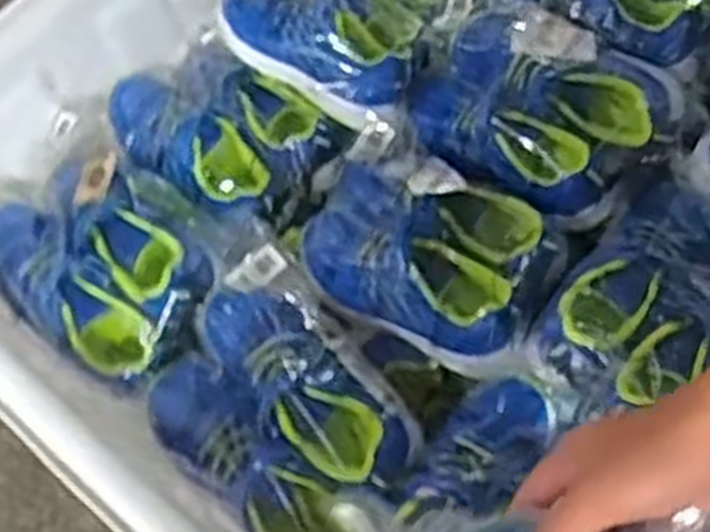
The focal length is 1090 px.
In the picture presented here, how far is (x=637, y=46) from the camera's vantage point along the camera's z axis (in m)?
0.987

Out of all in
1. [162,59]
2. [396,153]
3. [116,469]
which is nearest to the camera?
[116,469]

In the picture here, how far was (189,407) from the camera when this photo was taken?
91.6cm

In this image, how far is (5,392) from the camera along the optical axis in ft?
2.816

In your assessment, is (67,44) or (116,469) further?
(67,44)

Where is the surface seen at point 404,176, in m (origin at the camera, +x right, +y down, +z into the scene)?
(0.045, -0.081, 0.982)

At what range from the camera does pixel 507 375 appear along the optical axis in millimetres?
907

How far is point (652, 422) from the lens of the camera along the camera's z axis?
1.692 feet

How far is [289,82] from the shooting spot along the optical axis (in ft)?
3.432

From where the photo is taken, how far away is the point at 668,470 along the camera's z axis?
0.487 meters

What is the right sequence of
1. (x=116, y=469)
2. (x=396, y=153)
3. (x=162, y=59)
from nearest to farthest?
(x=116, y=469) < (x=396, y=153) < (x=162, y=59)

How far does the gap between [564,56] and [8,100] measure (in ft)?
1.672

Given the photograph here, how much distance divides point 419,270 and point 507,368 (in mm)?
110

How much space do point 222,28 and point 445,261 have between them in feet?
1.116

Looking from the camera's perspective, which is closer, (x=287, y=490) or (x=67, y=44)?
(x=287, y=490)

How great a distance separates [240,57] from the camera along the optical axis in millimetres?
1058

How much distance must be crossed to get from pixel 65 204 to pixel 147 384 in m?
0.193

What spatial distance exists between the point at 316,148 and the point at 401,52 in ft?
0.399

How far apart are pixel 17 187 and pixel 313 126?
0.283 meters

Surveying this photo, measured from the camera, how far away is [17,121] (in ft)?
3.421

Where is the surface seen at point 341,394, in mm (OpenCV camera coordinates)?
(-10, 102, 882)

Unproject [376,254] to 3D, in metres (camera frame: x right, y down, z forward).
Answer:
(0.019, -0.010, 0.921)

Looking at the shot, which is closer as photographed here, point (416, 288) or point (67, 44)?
point (416, 288)
